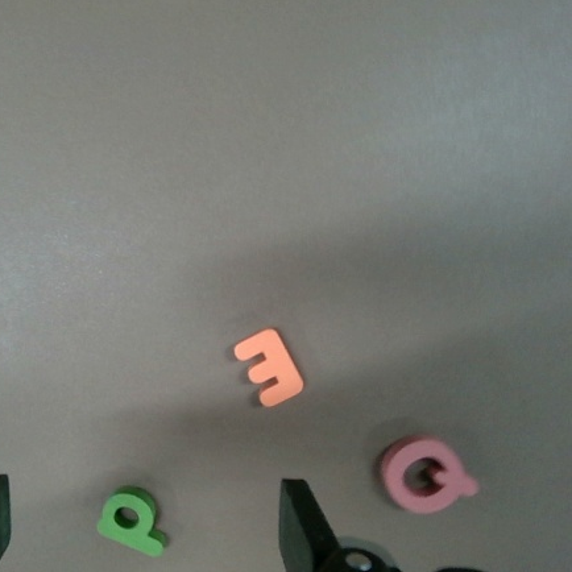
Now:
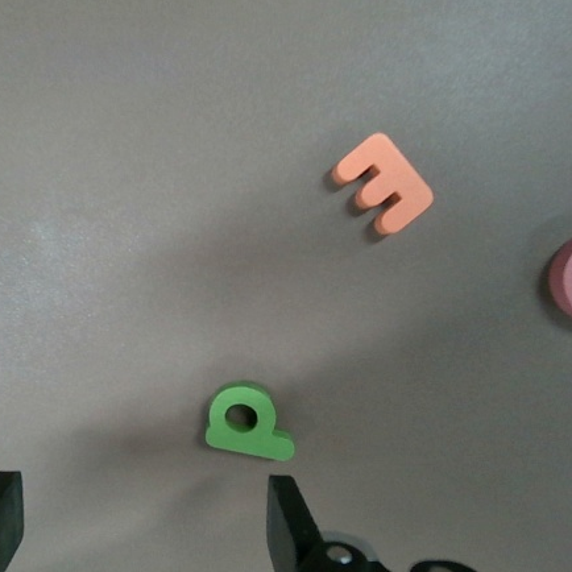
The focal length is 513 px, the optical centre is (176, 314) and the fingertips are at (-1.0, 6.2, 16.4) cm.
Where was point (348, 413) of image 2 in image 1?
[211, 530]
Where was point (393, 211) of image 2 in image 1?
[271, 390]
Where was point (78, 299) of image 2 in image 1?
[19, 399]
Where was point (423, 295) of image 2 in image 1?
[285, 456]
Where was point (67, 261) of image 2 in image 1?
[18, 368]
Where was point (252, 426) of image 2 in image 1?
[133, 526]
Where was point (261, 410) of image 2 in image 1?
[143, 515]
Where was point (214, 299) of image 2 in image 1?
[126, 422]
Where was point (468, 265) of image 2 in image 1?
[323, 440]
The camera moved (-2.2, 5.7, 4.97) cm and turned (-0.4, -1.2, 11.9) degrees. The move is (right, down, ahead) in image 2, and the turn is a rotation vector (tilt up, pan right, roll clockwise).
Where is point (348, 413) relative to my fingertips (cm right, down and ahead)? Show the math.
Same point in image 1: (211, 530)
Lens distortion: small
With the camera's turn undone = (211, 530) rotated by (0.4, 1.2, -11.9) degrees = (265, 513)
Parallax in y = 513 - 413 = 100 px
Pixels from centre = 513 - 314 = 199 px
Depth = (focal length · move down - pixels from centre · move ahead) / parallax = (513 · 5.7 - 199 · 4.97) / 100 = (2924.1 - 989.03) / 100 = 1935.07 / 100 = 19.4 cm
Right of the camera = (x - centre x) · depth / focal length = (348 - 176) · 19.4 / 513 = 6.5 cm
Down from the camera = (y - centre y) · depth / focal length = (413 - 314) · 19.4 / 513 = 3.7 cm
From the fingertips = (right, down, depth) - fingertips = (6.5, 3.7, 19.4) - (-1.0, 6.2, 16.4) = (7.5, -2.5, 3.0) cm
Would the fingertips close on that exact spot? no
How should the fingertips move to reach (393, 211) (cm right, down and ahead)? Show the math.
Same point in image 1: (271, 390)
Lens distortion: small
With the camera's turn undone = (271, 390) rotated by (0.4, 1.2, -11.9) degrees = (295, 364)
Parallax in y = 364 - 211 = 153 px
Pixels from centre = 364 - 314 = 50 px
Depth = (focal length · move down - pixels from centre · move ahead) / parallax = (513 · 5.7 - 50 · 4.97) / 153 = (2924.1 - 248.5) / 153 = 2675.6 / 153 = 17.5 cm
Right of the camera = (x - centre x) · depth / focal length = (393 - 176) · 17.5 / 513 = 7.4 cm
Down from the camera = (y - centre y) · depth / focal length = (211 - 314) · 17.5 / 513 = -3.5 cm
From the fingertips = (right, down, depth) - fingertips = (7.4, -3.5, 17.5) - (-1.0, 6.2, 16.4) = (8.4, -9.7, 1.1) cm
Would the fingertips close on that exact spot? no
